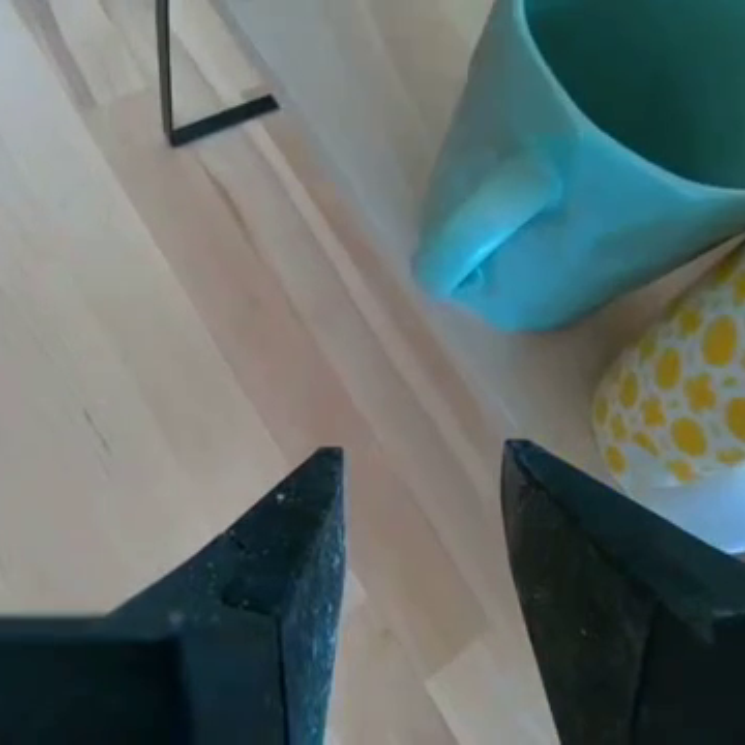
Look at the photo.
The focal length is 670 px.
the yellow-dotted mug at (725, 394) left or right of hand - right
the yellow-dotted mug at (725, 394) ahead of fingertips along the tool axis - 4.8 cm
